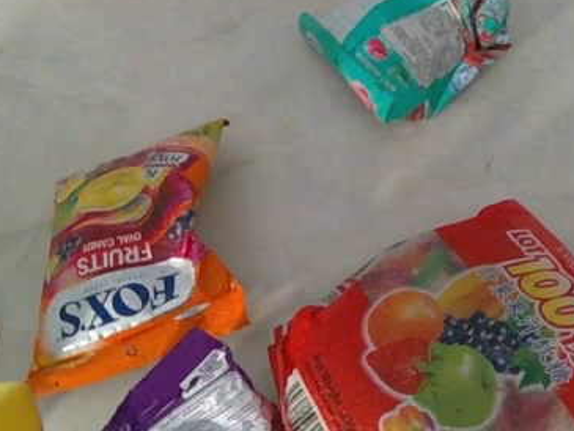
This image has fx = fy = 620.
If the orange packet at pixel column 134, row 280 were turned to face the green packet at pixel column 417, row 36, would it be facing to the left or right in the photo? right
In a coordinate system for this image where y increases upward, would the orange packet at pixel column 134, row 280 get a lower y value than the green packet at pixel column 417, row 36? yes
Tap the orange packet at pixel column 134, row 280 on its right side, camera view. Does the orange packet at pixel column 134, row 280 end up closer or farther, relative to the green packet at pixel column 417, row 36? farther
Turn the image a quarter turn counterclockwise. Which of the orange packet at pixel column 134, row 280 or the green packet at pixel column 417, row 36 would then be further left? the green packet
